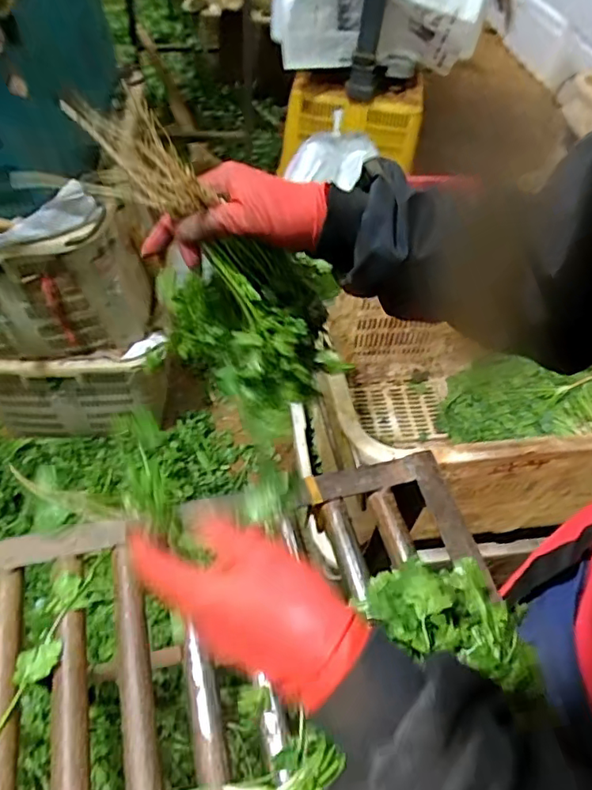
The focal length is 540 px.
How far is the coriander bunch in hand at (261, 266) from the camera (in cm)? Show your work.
Edges: (72, 96), (324, 366)
True size ≈ 30.5 cm
Size in pixels = sqrt((324 - 72)^2 + (366 - 96)^2) = 369 px
Depth = focal length * true size / size in pixels = 540 * 30.5 / 369 = 44.6 cm
